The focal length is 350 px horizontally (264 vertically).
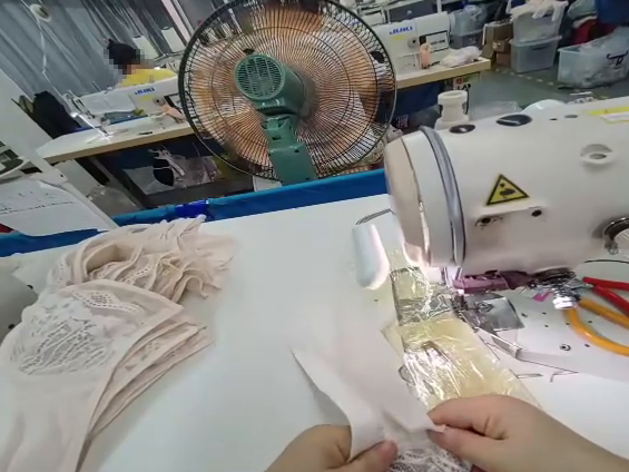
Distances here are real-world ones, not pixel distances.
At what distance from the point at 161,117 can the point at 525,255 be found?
5.717 feet

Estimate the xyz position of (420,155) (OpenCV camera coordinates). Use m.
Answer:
(0.058, -0.057, 0.190)

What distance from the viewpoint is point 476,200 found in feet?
0.577

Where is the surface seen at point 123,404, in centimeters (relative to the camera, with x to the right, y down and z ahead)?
(-18.5, 22.0, 34.5)

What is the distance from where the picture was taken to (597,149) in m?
0.163

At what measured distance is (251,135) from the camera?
0.849 meters

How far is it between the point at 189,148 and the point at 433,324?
1.776m

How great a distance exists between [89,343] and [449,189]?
1.303 feet

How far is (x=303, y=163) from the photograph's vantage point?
0.770 meters

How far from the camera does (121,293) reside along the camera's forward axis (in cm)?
41.7

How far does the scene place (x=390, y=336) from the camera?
0.342 metres

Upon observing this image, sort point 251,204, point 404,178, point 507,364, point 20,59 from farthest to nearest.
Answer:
point 20,59, point 251,204, point 507,364, point 404,178

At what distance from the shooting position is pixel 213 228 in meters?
0.640

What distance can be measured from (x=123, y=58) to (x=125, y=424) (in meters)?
2.718

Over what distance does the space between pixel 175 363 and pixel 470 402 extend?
309mm

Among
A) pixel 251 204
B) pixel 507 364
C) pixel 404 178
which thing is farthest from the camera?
pixel 251 204

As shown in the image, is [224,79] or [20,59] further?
[20,59]

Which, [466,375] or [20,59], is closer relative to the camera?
[466,375]

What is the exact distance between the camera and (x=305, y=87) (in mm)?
799

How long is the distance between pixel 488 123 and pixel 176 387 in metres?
0.414

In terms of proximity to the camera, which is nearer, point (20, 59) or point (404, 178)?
point (404, 178)

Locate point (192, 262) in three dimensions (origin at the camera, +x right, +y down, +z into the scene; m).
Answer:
(-0.160, 0.048, 0.486)

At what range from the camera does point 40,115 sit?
3304mm
